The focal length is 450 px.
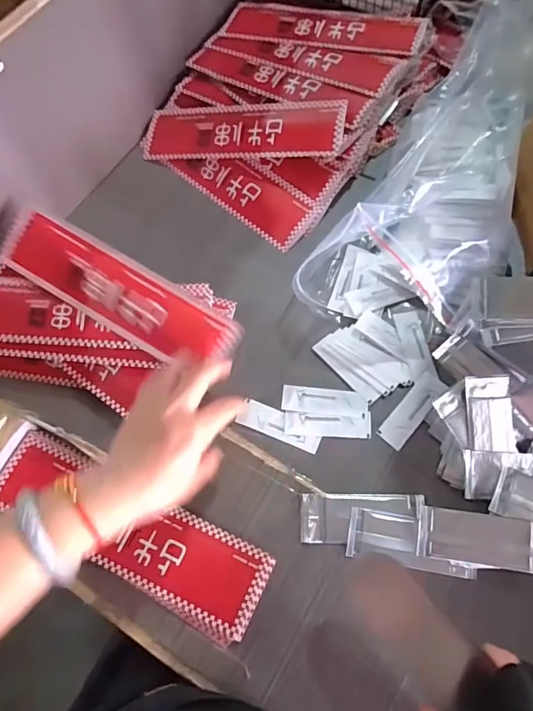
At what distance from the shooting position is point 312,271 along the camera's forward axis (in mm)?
553

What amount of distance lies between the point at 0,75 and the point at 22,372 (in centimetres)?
30.2

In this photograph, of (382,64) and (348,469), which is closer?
(348,469)

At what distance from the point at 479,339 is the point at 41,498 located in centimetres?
42.8

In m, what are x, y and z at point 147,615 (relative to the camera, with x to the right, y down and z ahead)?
(-0.114, 0.251, 0.421)

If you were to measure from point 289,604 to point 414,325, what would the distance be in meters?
0.325

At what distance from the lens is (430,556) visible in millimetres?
421

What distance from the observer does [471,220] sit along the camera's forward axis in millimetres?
516

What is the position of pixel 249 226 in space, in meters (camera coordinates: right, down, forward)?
(-0.022, -0.167, 0.595)

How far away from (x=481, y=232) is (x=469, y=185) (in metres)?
0.054

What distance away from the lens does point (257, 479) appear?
459mm

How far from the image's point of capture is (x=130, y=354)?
475 mm

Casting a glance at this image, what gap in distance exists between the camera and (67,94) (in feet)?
1.735

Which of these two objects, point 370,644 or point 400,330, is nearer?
point 370,644

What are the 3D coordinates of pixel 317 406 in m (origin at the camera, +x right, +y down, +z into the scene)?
(0.056, 0.056, 0.487)

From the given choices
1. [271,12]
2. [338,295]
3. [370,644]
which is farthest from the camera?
[271,12]

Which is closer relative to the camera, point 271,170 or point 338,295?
point 338,295

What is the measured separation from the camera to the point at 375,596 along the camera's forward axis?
41.2 centimetres

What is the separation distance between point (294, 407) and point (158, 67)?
50.2cm

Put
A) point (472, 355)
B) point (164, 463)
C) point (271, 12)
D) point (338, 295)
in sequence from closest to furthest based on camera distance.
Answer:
point (164, 463), point (472, 355), point (338, 295), point (271, 12)

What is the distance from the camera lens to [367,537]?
0.432m

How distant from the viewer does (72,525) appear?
297 mm

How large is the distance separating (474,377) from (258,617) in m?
0.316
